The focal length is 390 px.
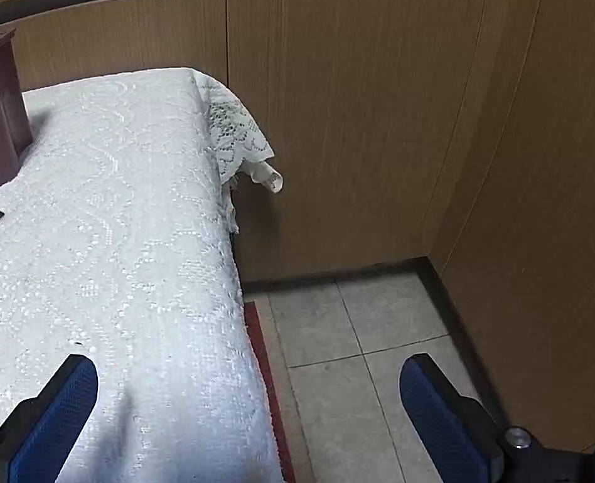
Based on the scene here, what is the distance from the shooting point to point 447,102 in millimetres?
539

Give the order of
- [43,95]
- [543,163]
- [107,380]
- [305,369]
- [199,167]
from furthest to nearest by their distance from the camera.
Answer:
[305,369] > [543,163] > [43,95] > [199,167] > [107,380]

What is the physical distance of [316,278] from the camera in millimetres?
882

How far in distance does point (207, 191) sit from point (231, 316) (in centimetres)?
10.0

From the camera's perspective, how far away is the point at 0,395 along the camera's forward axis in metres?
0.125

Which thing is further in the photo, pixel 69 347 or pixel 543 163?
pixel 543 163

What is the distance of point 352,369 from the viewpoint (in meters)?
0.730

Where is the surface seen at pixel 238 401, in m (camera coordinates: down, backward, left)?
(0.066, -0.149, 0.023)

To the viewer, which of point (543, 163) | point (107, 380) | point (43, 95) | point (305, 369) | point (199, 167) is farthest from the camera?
point (305, 369)

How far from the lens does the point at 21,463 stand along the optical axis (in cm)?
5.4

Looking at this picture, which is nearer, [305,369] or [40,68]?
[40,68]

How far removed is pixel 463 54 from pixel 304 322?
59.1 centimetres

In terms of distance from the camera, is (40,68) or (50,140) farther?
(40,68)

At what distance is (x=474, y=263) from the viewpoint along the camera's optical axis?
0.662 meters

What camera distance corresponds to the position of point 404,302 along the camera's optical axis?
85.9 centimetres

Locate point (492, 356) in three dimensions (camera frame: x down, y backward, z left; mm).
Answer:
(208, -632, -368)

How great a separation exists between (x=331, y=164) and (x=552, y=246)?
0.357 m

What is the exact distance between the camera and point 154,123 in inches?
11.65

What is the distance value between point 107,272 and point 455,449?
0.177 meters

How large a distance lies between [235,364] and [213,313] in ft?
0.090

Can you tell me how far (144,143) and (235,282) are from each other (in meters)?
0.144

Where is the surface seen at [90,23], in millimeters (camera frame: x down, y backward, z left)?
(-250, -340, 224)

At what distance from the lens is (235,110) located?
0.432m
